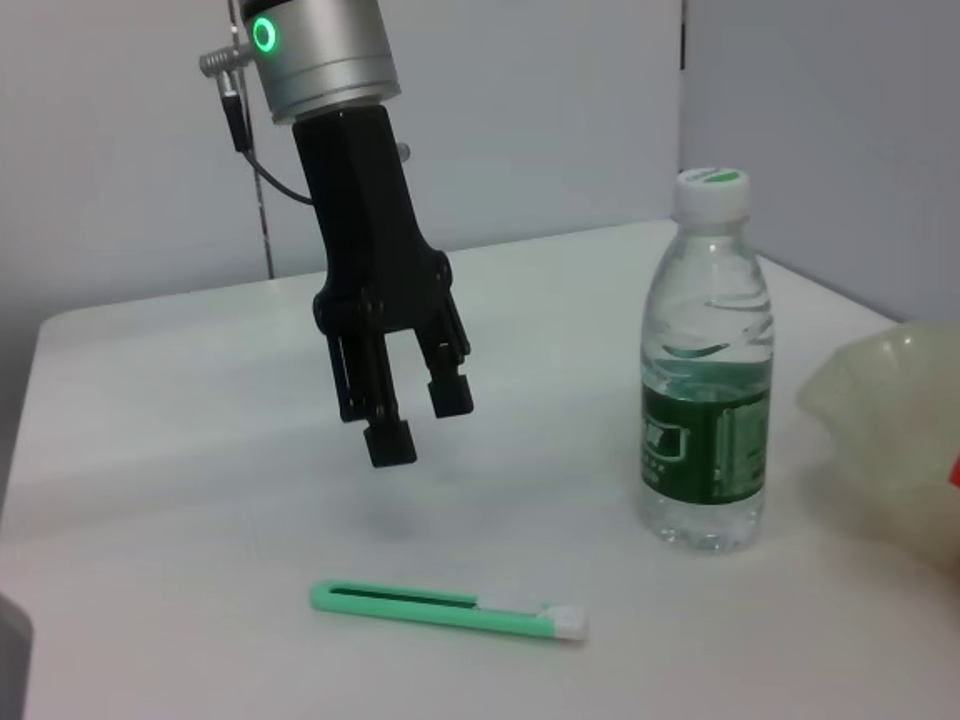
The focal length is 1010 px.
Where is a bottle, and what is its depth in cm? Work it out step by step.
Position in the image: (707, 324)
Endpoints: (703, 549), (711, 169)
Size in the image = sqrt((711 - 703)^2 + (549 - 169)^2) = 380 px
Real size ≈ 18.1 cm
Depth = focal length * real size / size in the image = 1010 * 18.1 / 380 = 48.1 cm
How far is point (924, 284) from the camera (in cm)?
70.9
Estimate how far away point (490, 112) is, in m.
0.933
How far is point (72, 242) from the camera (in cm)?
87.3
